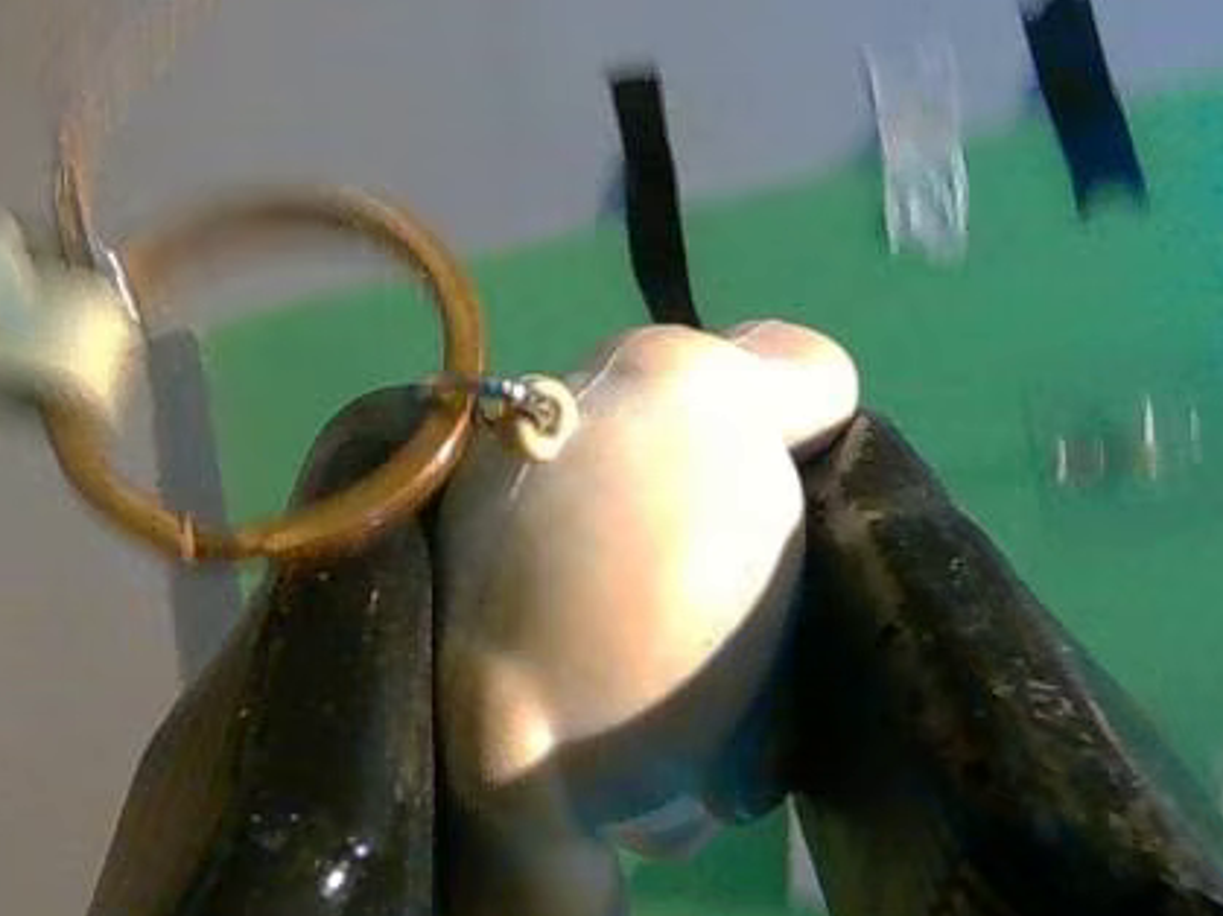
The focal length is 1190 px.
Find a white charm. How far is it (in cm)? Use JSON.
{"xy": [623, 576], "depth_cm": 7.1}
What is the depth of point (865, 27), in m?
0.358
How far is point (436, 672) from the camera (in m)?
0.074
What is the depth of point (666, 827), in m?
0.077
